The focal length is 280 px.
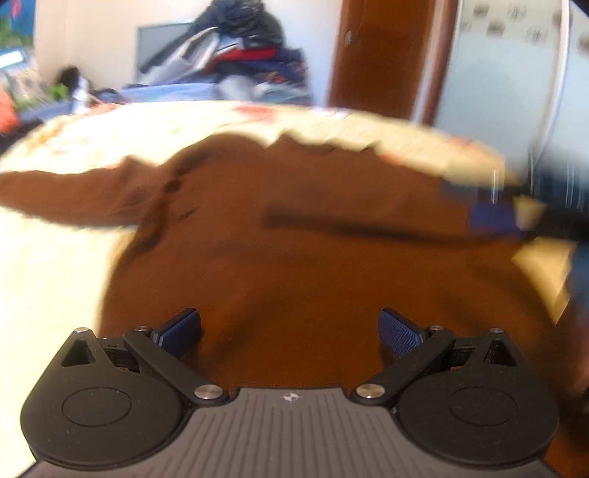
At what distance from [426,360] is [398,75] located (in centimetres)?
274.1

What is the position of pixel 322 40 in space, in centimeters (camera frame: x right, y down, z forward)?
(27.9, -172.9, 185.0)

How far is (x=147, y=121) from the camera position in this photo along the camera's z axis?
0.446 meters

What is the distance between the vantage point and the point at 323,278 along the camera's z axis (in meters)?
0.186

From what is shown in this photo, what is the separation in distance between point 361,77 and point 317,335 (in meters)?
2.544

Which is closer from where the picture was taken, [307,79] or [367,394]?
[367,394]

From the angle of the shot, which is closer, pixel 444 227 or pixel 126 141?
pixel 444 227

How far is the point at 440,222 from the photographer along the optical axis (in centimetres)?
26.3

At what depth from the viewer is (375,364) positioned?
0.455ft

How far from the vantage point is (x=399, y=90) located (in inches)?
84.87

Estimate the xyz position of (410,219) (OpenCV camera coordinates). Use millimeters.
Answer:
(122, -26, 259)

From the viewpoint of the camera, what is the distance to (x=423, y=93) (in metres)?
2.081

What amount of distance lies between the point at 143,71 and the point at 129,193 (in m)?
2.206

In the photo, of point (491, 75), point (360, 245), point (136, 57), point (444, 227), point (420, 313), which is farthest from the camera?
point (136, 57)

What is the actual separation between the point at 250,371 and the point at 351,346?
0.193ft

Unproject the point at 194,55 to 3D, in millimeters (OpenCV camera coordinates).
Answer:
(-596, -1188, 1355)

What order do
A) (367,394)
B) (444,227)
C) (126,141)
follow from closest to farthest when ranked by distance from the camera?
(367,394) → (444,227) → (126,141)

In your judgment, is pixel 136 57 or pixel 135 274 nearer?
pixel 135 274

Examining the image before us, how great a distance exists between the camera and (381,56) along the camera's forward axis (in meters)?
1.947

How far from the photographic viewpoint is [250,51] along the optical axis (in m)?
1.493

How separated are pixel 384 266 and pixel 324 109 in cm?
56.2

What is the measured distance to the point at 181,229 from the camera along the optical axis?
0.208 meters

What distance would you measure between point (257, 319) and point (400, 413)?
0.372 feet
